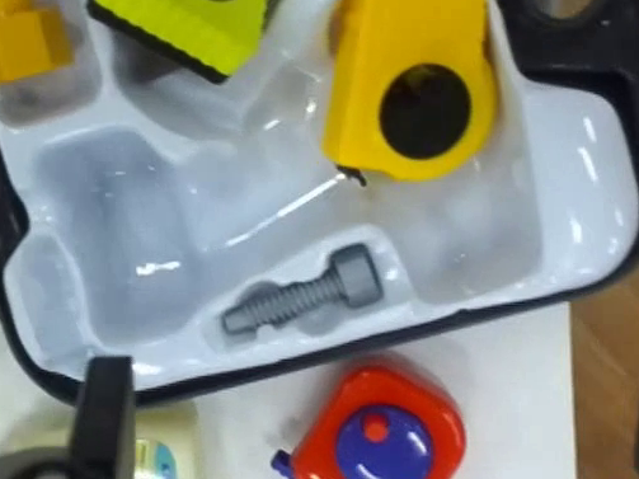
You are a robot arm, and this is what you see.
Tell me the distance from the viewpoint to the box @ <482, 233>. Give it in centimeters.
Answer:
~31.4 cm.
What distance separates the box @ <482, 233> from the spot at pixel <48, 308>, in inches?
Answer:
~5.8 in.
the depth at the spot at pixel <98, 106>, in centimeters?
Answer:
~29.3 cm.
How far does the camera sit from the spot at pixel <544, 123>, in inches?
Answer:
~11.7 in.
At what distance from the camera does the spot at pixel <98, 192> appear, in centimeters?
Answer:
~32.3 cm.
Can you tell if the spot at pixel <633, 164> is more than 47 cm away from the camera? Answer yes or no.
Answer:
No.
